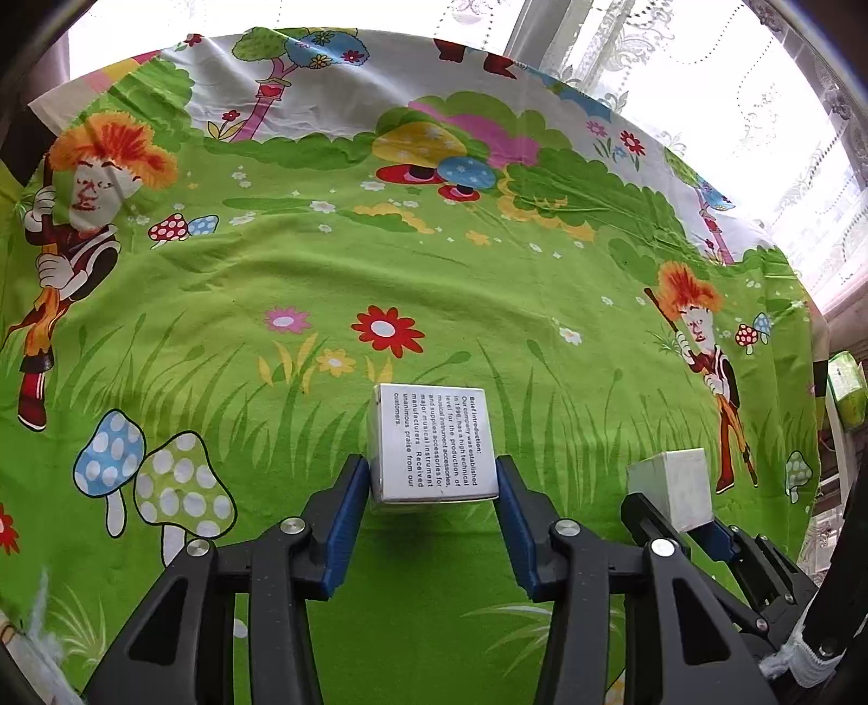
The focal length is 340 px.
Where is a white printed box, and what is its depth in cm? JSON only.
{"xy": [433, 442], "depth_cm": 10.6}
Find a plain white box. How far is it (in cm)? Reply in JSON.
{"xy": [673, 488], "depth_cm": 12.6}
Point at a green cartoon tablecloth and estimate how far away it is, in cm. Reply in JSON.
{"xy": [380, 261], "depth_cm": 21.1}
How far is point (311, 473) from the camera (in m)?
0.141
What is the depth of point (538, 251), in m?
0.261
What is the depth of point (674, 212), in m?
0.313
